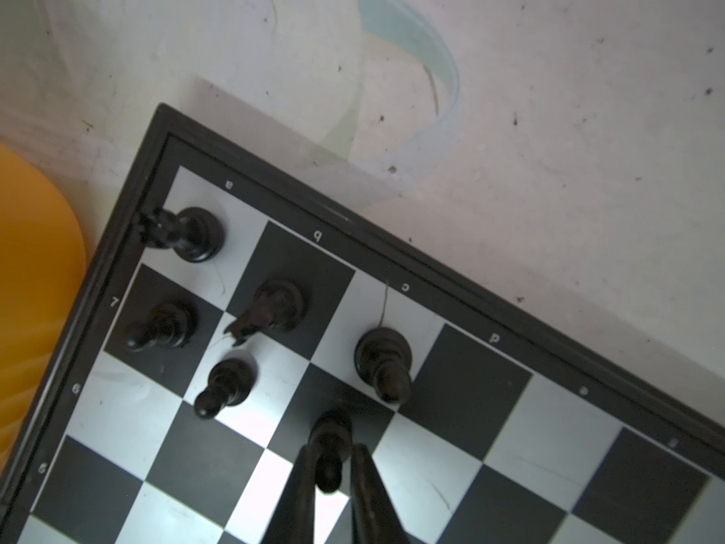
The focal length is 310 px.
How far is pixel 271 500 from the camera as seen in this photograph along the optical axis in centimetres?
10.9

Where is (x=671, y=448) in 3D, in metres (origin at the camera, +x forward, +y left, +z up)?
(0.116, -0.108, -0.058)

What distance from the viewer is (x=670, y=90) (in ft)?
0.442

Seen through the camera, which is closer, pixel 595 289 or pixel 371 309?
pixel 371 309

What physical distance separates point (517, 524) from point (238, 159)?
0.523 feet

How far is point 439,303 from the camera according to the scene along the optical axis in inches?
4.35

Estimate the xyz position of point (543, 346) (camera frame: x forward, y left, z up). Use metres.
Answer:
(0.112, -0.062, -0.025)

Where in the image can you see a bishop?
[384, 358]

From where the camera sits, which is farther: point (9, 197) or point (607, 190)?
point (607, 190)

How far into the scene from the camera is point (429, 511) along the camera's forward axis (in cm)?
11.2

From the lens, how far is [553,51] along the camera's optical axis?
132 millimetres

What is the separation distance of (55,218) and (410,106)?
143mm

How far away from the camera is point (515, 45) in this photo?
131 millimetres

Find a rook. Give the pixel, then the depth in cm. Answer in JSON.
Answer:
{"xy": [192, 232], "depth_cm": 9.3}

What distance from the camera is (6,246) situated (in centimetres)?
8.3

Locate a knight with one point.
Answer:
[275, 306]

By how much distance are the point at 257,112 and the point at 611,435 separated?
0.176 meters

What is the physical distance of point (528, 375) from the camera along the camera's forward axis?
11.3cm
